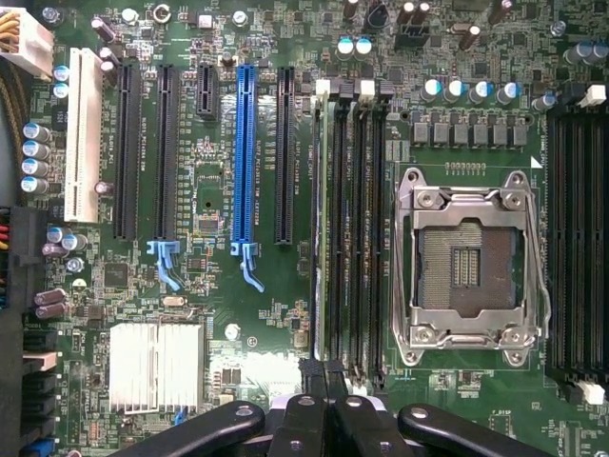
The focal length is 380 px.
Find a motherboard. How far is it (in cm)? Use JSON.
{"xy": [220, 315], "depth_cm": 19.5}
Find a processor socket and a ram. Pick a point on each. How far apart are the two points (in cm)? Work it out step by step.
Processor socket: at (466, 262), depth ≈ 19.5 cm
Ram: at (324, 219), depth ≈ 19.4 cm
Offset in the image plane ≈ 7.8 cm
Depth offset = 19.5 - 19.4 = 0.1 cm
Straight-line distance = √(offset in the image plane² + depth offset²) = √(7.8² + 0.1²) = 7.8 cm
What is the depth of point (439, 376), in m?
0.196
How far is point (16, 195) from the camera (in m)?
0.193
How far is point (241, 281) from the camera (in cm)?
19.6
